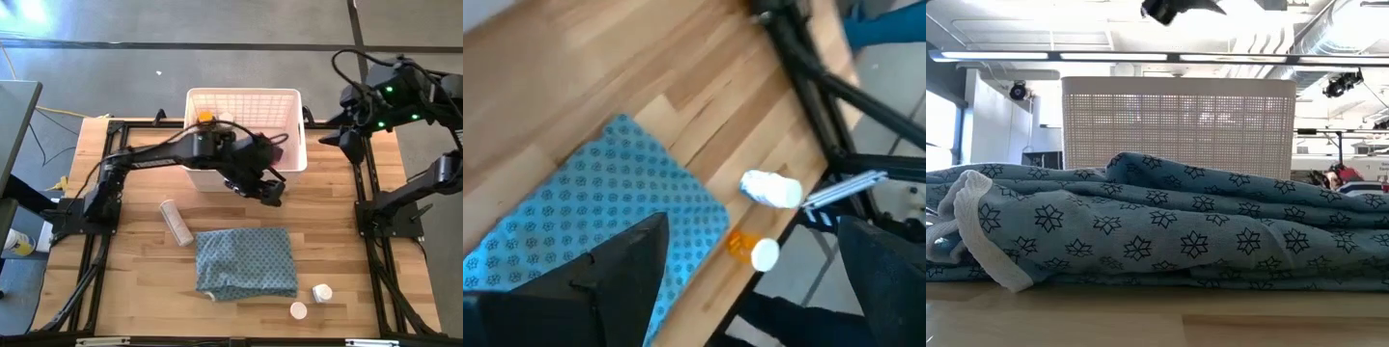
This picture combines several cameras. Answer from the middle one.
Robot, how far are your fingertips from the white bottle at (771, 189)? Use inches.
12.6 inches

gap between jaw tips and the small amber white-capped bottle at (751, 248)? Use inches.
13.0 inches

